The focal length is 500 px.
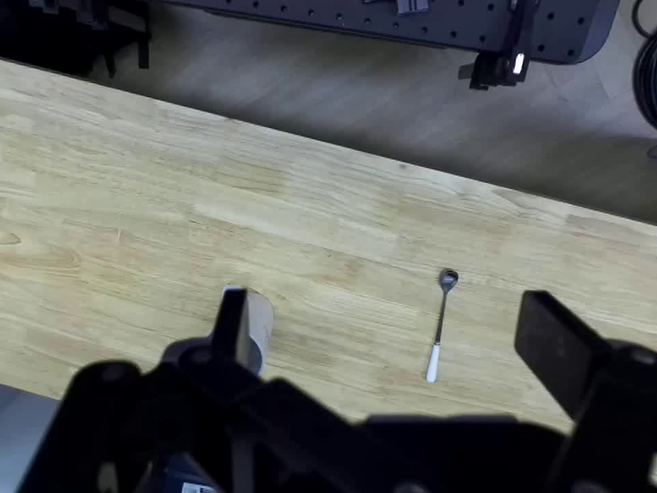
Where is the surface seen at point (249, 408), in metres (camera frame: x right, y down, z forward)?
(-0.014, 0.029, 0.090)

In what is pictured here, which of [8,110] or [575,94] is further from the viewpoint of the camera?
[575,94]

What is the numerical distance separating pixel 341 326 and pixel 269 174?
0.241 m

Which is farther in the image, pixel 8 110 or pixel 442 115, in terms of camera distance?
pixel 442 115

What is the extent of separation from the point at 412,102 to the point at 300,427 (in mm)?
1290

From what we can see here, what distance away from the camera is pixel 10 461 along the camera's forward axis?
127.4 centimetres

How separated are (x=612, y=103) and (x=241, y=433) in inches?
55.92

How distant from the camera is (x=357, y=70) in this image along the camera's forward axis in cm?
127.7

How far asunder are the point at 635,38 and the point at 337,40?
686 mm

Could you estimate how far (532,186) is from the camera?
1351 mm

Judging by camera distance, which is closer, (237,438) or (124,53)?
(237,438)

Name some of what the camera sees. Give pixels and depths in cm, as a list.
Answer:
- mug (261, 320): 64.9 cm

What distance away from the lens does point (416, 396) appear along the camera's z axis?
75.6cm

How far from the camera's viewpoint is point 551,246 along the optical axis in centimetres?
67.4

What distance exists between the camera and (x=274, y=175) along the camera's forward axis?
0.665 m

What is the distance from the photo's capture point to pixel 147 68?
1317mm

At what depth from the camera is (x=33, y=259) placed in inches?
28.54

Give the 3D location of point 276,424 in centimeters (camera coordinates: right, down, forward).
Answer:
(-0.9, 3.1, 8.5)
